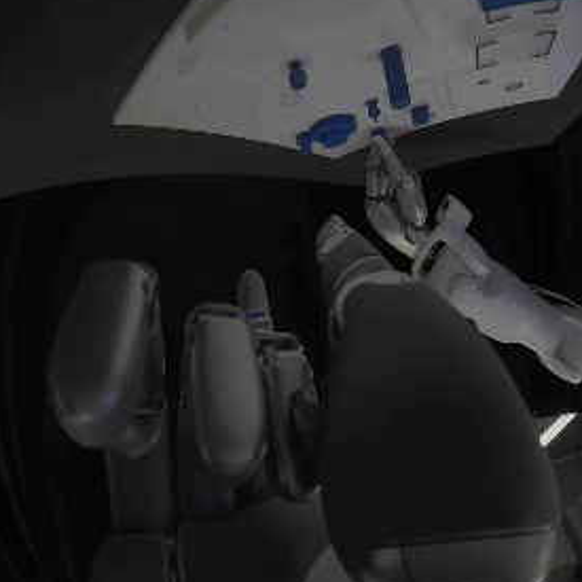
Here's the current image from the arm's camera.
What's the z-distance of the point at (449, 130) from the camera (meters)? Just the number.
0.43

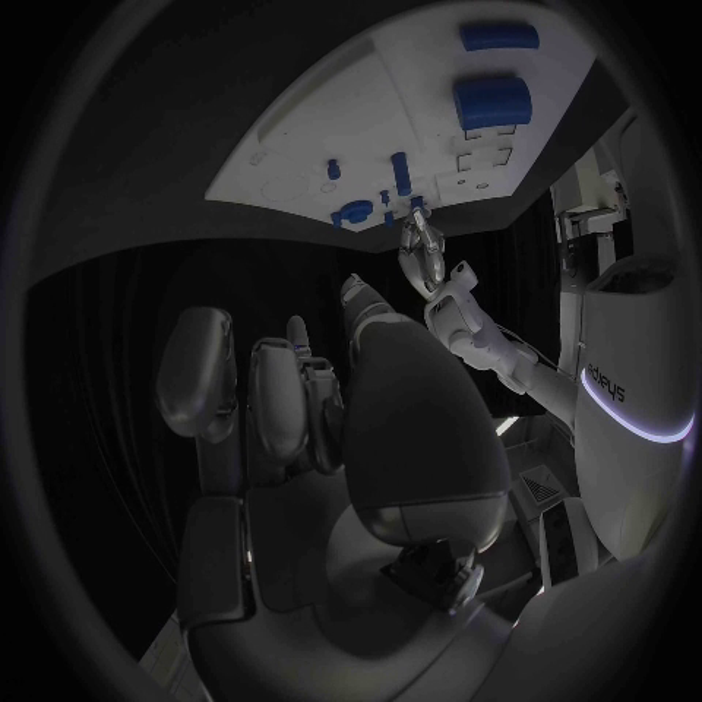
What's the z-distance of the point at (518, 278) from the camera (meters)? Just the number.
1.02

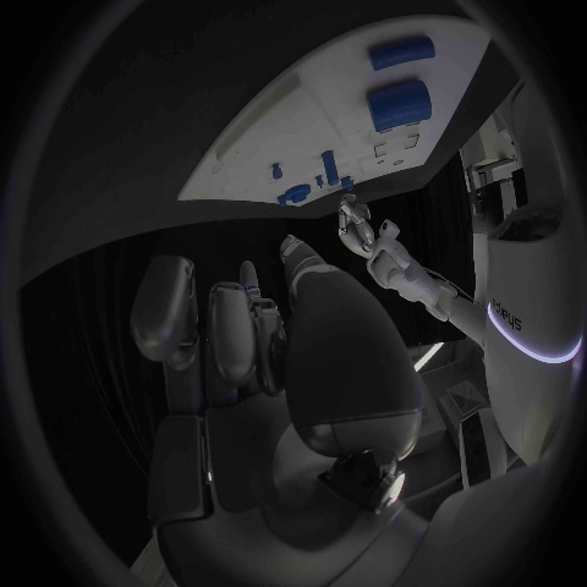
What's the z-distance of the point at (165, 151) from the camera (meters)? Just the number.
0.12

